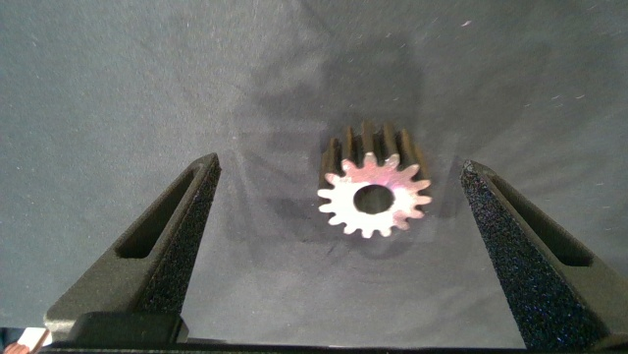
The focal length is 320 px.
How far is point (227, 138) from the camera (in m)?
0.136
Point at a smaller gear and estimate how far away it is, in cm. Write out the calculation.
Pixel: (387, 203)
Edges: (370, 123), (376, 230)
Apparent size = sqrt((376 - 370)^2 + (230 - 123)^2) = 107 px
Real size ≈ 4.2 cm
Distance = focal length * real size / apparent size = 320 * 4.2 / 107 = 12.6 cm
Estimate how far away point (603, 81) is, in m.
0.110
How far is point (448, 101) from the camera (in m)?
0.119
